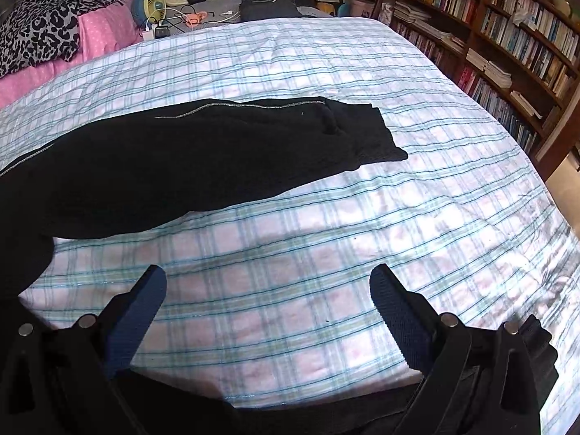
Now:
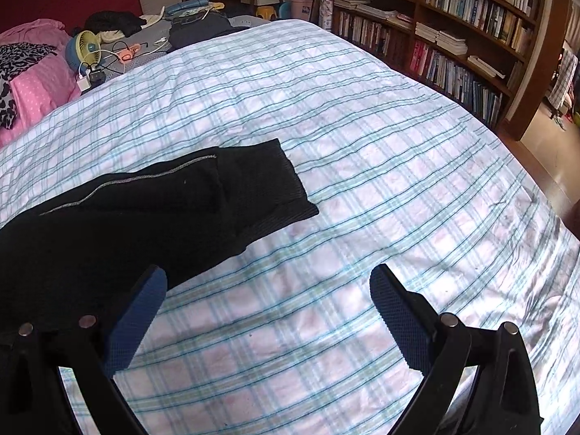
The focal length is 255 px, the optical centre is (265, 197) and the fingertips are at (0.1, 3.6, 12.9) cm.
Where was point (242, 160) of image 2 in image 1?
[348, 110]
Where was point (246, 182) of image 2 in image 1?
[351, 126]
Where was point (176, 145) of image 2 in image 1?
[278, 91]
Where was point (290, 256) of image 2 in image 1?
[386, 183]
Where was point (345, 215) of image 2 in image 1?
[422, 167]
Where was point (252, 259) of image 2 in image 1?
[358, 180]
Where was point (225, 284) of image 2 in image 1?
[335, 195]
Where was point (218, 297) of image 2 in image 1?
[329, 204]
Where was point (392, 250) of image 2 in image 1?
[454, 199]
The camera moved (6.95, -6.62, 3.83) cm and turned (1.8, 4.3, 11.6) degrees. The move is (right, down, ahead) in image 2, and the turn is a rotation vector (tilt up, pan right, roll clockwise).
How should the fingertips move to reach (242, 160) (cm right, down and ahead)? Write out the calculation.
In image 1: (348, 110)
Lens distortion: too large to triangulate
Depth by eye ≈ 23.0 cm
Right of the camera = (x − centre x) × depth ÷ focal length = (242 − 265) × 23.0 ÷ 255 = -2.1 cm
Down from the camera = (y − centre y) × depth ÷ focal length = (160 − 197) × 23.0 ÷ 255 = -3.3 cm
From the fingertips = (right, down, depth) − fingertips = (-2.1, -3.3, 23.0) − (0.1, 3.6, 12.9) = (-2.2, -6.9, 10.1) cm
Between the fingers? no
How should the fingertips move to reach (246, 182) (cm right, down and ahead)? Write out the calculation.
In image 1: (351, 126)
Lens distortion: too large to triangulate
Depth by eye ≈ 21.4 cm
Right of the camera = (x − centre x) × depth ÷ focal length = (246 − 265) × 21.4 ÷ 255 = -1.6 cm
Down from the camera = (y − centre y) × depth ÷ focal length = (182 − 197) × 21.4 ÷ 255 = -1.3 cm
From the fingertips = (right, down, depth) − fingertips = (-1.6, -1.3, 21.4) − (0.1, 3.6, 12.9) = (-1.7, -4.9, 8.5) cm
Between the fingers? no
